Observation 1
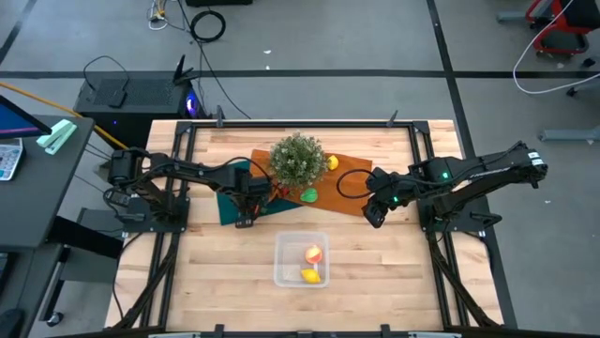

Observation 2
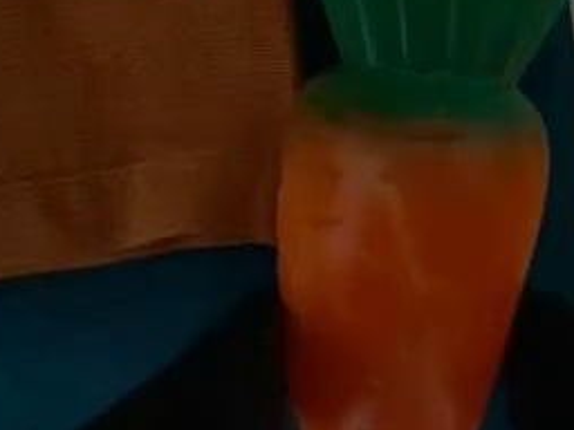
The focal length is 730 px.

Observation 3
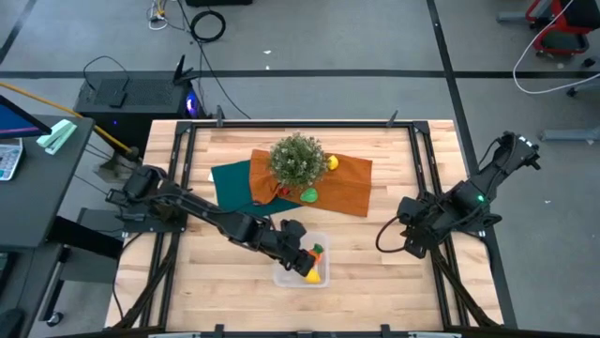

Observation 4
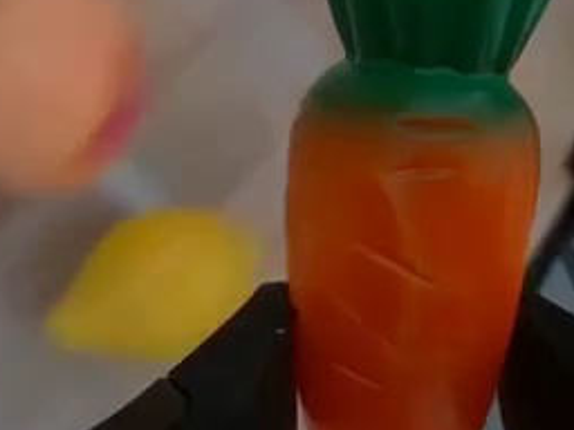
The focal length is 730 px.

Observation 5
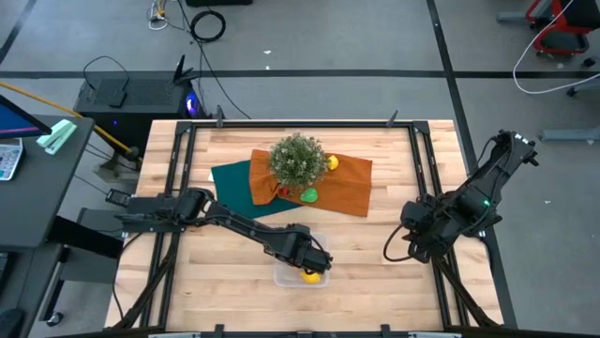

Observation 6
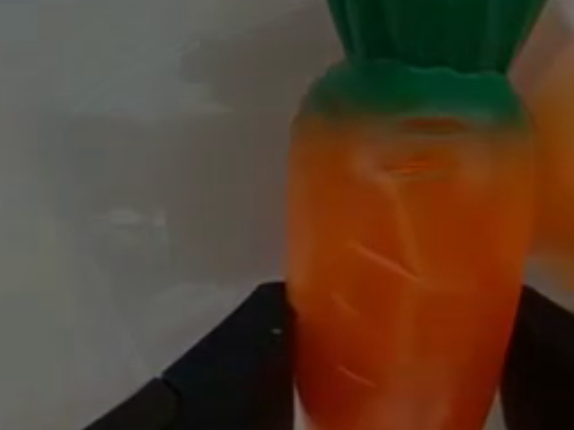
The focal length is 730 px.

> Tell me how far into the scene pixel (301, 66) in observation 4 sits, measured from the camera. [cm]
~26.8 centimeters
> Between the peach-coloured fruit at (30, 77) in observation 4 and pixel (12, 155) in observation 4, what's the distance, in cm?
~1.9 centimeters
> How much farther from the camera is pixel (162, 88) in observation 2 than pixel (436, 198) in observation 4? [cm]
3.1 centimeters
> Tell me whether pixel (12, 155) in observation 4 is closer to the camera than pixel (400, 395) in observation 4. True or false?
False
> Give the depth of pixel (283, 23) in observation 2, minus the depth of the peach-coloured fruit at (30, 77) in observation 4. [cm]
-6.3 centimeters
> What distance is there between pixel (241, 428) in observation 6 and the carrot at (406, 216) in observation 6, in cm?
~2.9 centimeters
